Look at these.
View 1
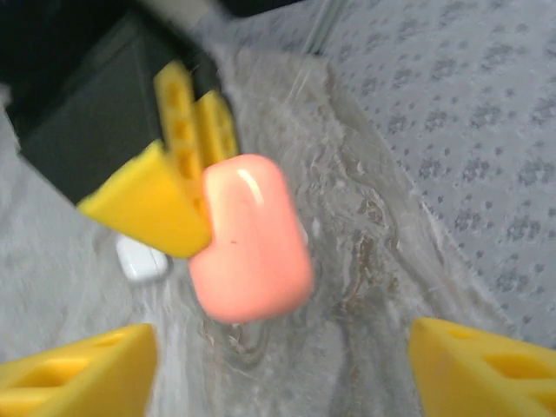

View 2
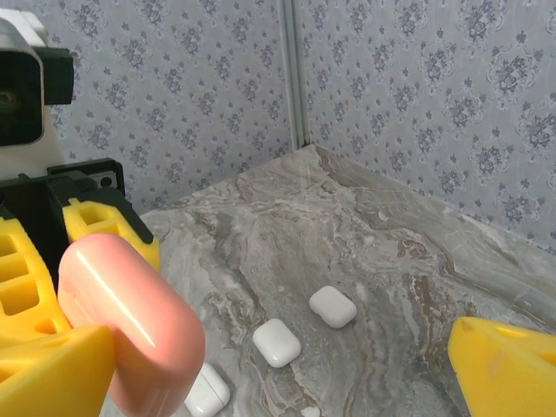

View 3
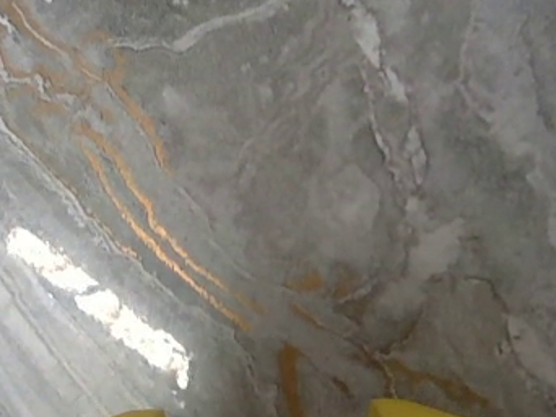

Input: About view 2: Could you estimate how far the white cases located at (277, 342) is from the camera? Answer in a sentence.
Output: In camera coordinates, the white cases located at (277, 342) have a depth of 40.7 cm.
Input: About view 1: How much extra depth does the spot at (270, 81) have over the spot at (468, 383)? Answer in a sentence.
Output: The distance from the camera to the spot at (270, 81) exceeds that to the spot at (468, 383) by 59.6 cm.
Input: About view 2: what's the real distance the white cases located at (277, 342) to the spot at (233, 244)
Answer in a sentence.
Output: Taking depth into account, the white cases located at (277, 342) and the spot at (233, 244) are 22.2 cm apart.
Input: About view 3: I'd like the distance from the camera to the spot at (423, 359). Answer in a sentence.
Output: The picture puts the spot at (423, 359) at a depth of 9.3 cm.
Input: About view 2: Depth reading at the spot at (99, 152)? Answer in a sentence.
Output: The spot at (99, 152) has a depth from the camera of 67.2 cm.
